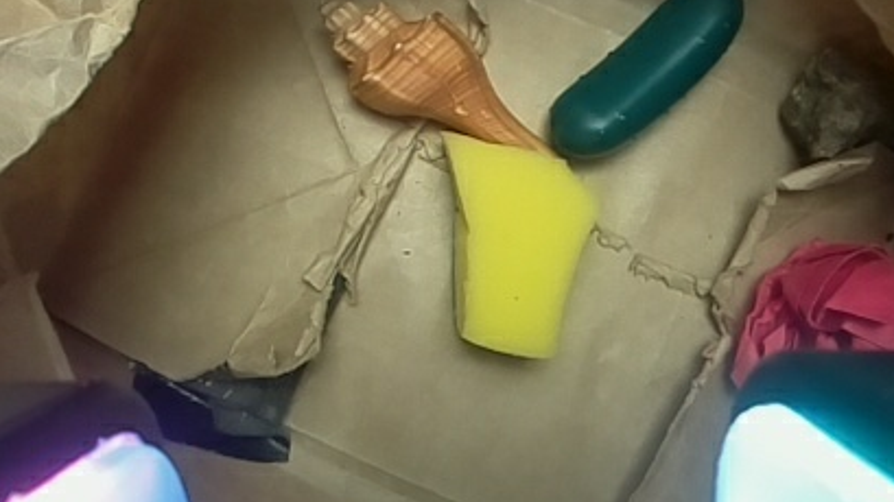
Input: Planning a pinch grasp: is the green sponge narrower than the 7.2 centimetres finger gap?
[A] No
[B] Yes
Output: [B] Yes
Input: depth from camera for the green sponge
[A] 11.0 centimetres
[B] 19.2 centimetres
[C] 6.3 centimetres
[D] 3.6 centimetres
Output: [B] 19.2 centimetres
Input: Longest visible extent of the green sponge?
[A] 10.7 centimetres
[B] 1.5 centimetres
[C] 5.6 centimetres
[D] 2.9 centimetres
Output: [C] 5.6 centimetres
